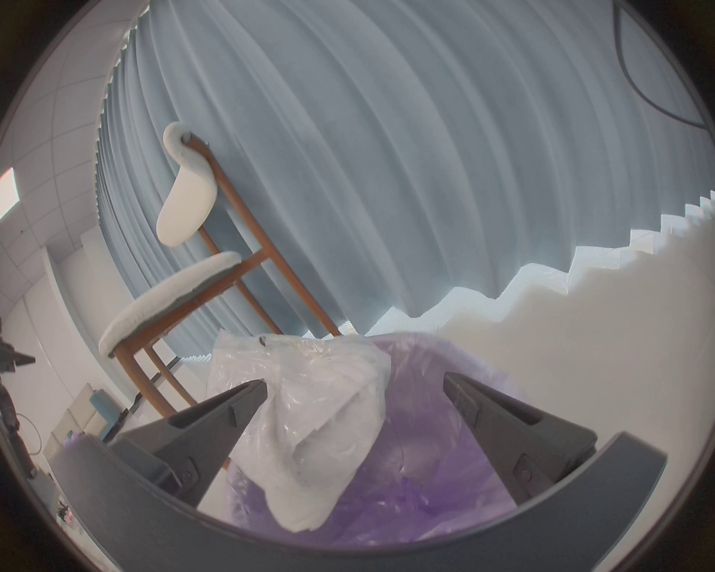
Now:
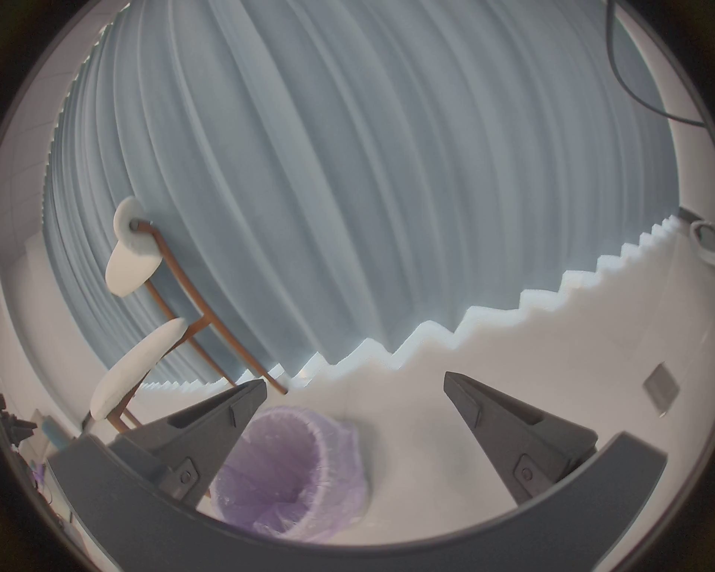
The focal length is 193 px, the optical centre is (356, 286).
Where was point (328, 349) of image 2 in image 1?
[413, 295]
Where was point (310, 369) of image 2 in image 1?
[385, 325]
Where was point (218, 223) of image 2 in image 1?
[283, 145]
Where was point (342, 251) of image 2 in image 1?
[437, 157]
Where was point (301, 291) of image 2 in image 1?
[384, 212]
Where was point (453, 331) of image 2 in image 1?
[565, 272]
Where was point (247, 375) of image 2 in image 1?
[307, 336]
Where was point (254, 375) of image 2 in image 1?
[316, 334]
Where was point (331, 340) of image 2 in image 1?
[418, 284]
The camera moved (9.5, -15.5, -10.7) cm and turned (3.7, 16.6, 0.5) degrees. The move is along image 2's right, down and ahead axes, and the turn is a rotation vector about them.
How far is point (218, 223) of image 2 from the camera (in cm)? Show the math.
In image 1: (283, 145)
Lens distortion: too large to triangulate
Estimated depth ≈ 46.6 cm
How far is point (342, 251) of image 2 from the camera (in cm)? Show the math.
In image 1: (437, 157)
Lens distortion: too large to triangulate
Estimated depth ≈ 49.2 cm
